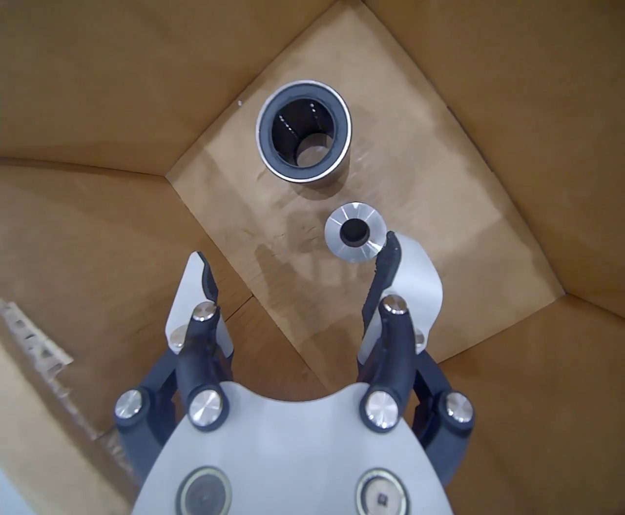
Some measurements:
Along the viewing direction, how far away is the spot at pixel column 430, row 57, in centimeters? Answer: around 14.1 cm
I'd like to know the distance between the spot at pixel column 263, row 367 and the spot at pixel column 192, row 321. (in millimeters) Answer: around 113 mm
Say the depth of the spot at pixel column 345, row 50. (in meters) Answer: around 0.168 m
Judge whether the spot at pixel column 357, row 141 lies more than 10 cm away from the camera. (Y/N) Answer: Y
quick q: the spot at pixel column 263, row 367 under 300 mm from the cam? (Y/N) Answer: Y
